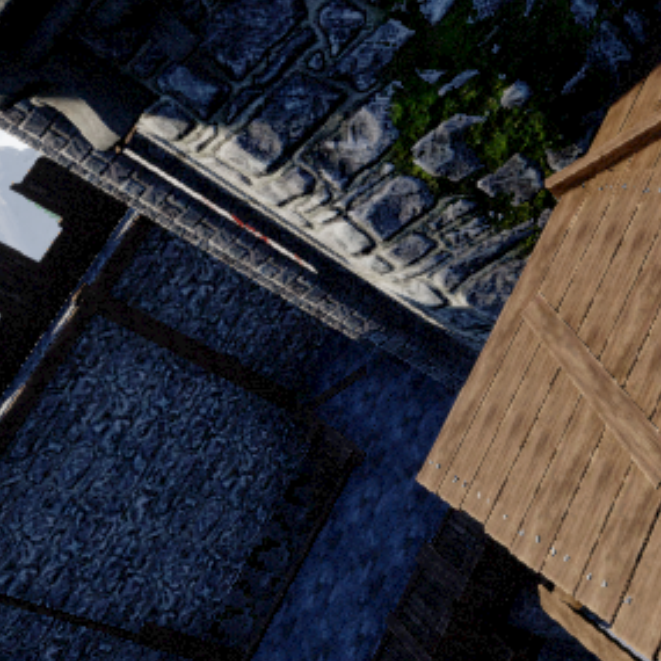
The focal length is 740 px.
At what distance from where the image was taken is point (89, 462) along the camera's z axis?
1559 centimetres

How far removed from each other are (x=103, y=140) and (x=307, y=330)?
1048cm

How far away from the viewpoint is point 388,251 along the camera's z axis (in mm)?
7978

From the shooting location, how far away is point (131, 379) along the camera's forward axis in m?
15.5

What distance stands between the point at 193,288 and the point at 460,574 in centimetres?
777

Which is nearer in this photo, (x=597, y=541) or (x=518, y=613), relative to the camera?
(x=597, y=541)

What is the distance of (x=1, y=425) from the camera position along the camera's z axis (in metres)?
14.6

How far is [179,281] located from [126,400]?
247 centimetres

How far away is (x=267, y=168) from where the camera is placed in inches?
284

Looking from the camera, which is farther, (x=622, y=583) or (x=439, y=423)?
(x=439, y=423)

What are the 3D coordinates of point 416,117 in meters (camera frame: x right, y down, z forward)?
(0.80, -1.98, 6.61)

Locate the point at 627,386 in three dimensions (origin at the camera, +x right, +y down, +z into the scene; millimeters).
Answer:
(2041, 365, 5039)

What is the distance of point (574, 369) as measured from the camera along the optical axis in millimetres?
5457

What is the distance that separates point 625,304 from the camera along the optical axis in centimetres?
536

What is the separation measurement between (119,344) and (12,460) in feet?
8.69

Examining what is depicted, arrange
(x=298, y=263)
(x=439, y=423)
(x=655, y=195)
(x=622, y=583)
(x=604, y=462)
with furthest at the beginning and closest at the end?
(x=439, y=423), (x=298, y=263), (x=655, y=195), (x=604, y=462), (x=622, y=583)

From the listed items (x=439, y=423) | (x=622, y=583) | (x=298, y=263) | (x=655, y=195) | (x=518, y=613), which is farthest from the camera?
(x=439, y=423)

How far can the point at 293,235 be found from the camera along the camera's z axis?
9.40 m

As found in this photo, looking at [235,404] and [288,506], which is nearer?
[235,404]

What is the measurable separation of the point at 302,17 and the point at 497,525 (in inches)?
167

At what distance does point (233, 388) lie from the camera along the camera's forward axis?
16479 mm

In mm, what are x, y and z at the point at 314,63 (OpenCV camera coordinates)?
(-141, -2347, 6263)

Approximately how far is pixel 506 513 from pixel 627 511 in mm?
979
